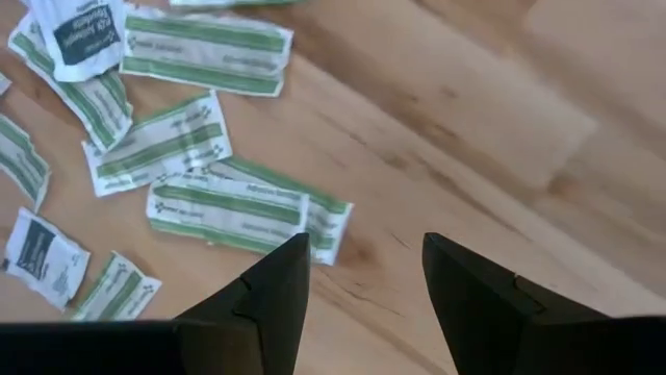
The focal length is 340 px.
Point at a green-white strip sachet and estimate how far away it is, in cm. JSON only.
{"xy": [244, 215], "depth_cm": 17.4}
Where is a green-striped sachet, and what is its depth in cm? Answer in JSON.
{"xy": [202, 50], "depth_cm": 16.4}
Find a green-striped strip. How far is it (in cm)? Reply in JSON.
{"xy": [174, 146], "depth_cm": 17.7}
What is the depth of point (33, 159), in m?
0.198
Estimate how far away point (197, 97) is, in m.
0.169
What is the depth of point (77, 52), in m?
0.177
